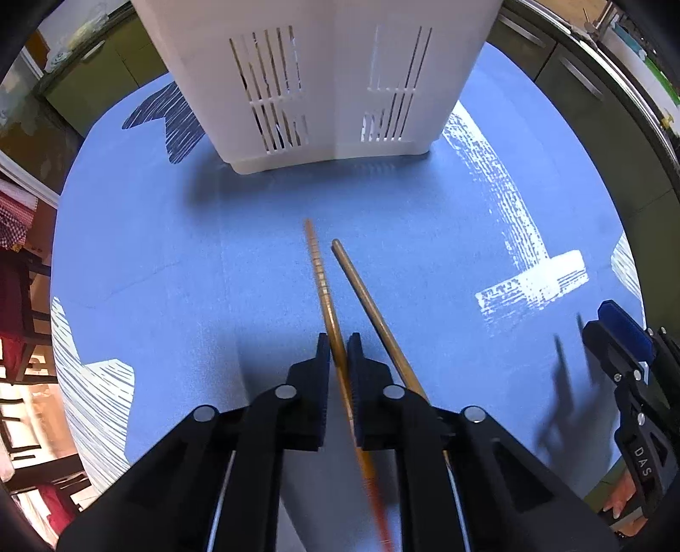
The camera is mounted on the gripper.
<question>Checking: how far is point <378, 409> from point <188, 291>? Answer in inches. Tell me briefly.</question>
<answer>The 3D distance between point <378, 409> and point <188, 291> comes to 4.8 inches.</answer>
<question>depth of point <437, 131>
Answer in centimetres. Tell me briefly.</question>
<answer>Along the camera's viewing axis, point <437, 131> is 13.1 centimetres out.</answer>
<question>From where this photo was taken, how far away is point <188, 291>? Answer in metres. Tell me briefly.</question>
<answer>The distance from the camera to point <188, 291> is 0.136 metres.</answer>
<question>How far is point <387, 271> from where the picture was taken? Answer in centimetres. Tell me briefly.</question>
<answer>From the viewpoint of this photo, point <387, 271> is 13.9 centimetres away.</answer>
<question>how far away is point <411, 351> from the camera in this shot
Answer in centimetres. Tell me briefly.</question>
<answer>Point <411, 351> lies at roughly 12.9 centimetres from the camera.</answer>
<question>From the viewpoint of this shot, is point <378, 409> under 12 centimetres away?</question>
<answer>Yes.</answer>
